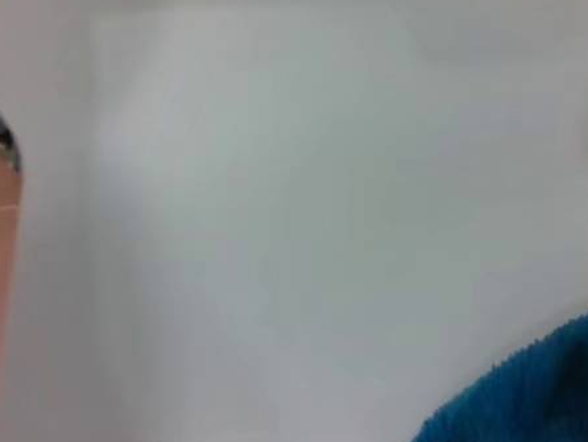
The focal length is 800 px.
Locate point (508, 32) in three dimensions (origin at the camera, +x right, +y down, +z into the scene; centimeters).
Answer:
(6.2, -5.5, 23.0)

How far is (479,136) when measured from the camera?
0.713 feet

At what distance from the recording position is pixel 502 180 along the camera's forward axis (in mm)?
210

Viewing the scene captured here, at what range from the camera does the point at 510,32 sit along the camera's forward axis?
23.0 cm

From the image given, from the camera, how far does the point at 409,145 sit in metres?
0.221

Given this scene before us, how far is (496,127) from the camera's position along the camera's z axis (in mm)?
217

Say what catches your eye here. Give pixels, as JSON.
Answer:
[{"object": "white table", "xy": [286, 194]}]

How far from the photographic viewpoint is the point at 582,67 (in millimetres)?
220

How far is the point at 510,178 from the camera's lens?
210mm

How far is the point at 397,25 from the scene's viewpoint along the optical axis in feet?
0.790
